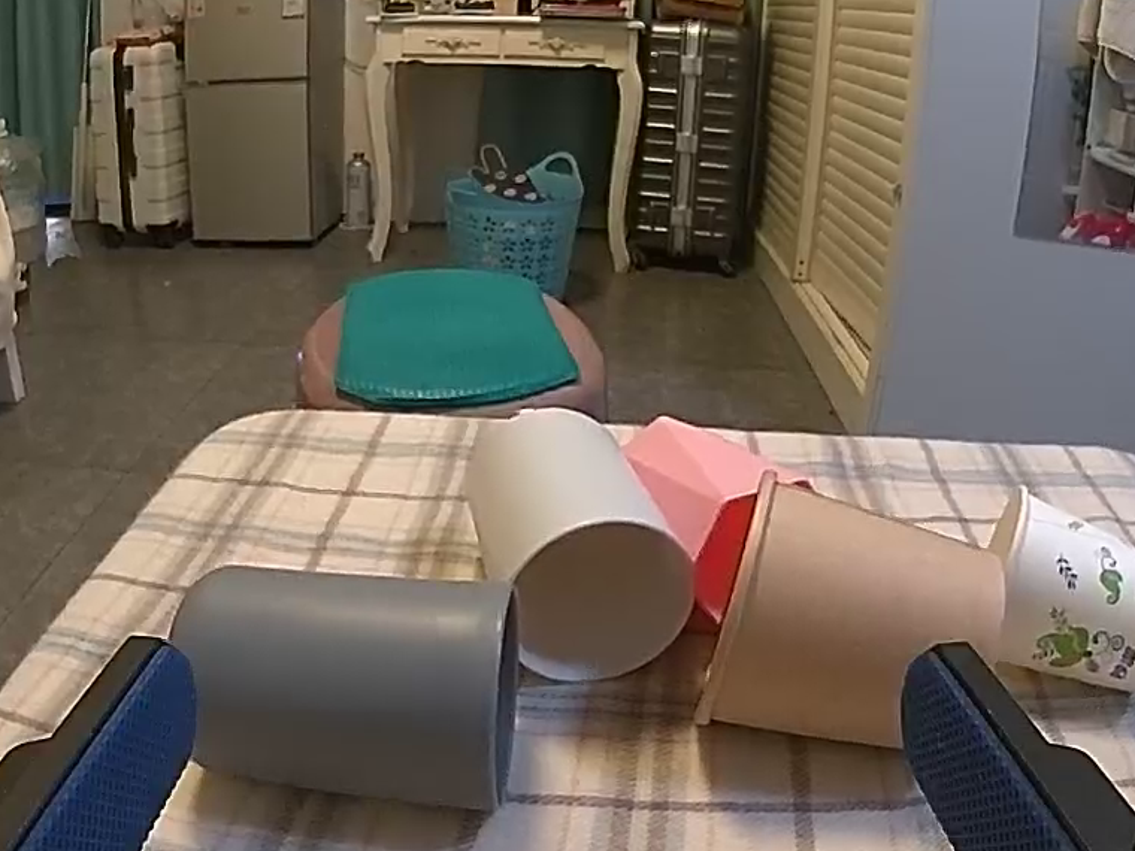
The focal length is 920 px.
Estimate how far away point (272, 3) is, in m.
2.417
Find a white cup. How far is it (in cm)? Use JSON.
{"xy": [1089, 608], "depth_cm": 28.9}
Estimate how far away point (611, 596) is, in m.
0.315
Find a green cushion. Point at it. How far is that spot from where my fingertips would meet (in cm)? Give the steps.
Where the fingertips would meet: pixel (543, 634), depth ≈ 13.1 cm
Green cushion: pixel (426, 338), depth ≈ 75.8 cm
Forward = object depth - fingertip depth = 75.8 - 13.1 = 62.7 cm
Right of the fingertips ≈ -9.8 cm
Down from the fingertips ≈ -8.2 cm
Total distance = √(forward² + right² + down²) = √(62.7² + (-9.8)² + (-8.2)²) = 64.0 cm
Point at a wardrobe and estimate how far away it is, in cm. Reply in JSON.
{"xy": [932, 318], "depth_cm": 143.3}
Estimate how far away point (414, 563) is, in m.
0.395
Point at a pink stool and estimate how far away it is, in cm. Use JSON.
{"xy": [318, 359], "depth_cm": 72.4}
